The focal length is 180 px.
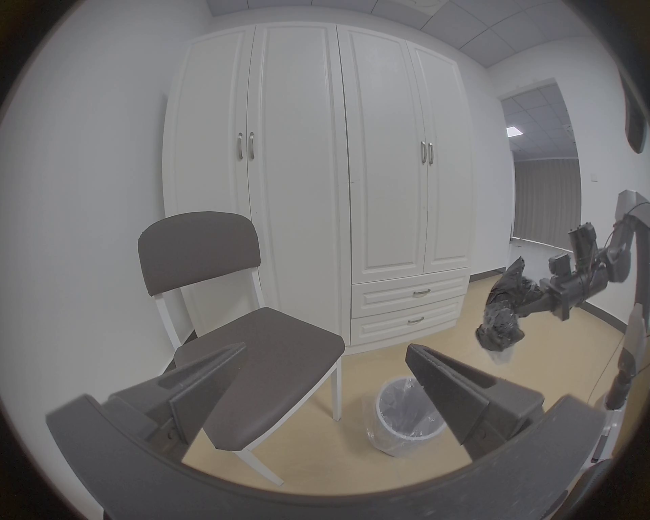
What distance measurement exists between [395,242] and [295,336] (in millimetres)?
592

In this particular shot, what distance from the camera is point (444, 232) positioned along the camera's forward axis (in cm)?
80.7

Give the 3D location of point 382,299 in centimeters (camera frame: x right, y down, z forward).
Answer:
(28.7, 19.0, 83.7)

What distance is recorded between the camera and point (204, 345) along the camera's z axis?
0.413 meters

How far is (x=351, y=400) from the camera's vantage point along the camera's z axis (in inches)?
25.19

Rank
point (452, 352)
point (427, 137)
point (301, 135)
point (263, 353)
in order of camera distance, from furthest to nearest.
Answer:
1. point (452, 352)
2. point (427, 137)
3. point (301, 135)
4. point (263, 353)

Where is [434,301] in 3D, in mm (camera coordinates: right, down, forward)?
(634, 238, 904)

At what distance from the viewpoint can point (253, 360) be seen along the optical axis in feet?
1.223

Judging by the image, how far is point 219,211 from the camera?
2.028 ft

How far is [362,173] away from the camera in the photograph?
671 millimetres

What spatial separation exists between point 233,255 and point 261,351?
1.031ft

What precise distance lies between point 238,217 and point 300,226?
0.241 metres

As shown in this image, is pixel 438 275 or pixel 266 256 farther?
pixel 438 275

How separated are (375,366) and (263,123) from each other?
1.233 metres

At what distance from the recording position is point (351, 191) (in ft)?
2.242

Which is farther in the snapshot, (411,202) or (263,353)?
(411,202)

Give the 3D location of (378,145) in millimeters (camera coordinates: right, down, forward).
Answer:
(230, -490, 647)

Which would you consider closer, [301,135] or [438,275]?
[301,135]

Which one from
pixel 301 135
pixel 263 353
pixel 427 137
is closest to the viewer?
pixel 263 353

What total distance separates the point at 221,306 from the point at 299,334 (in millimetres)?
458

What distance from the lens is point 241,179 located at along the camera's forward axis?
0.603 meters

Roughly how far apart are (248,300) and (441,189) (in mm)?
1063

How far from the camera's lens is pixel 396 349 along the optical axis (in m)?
0.920
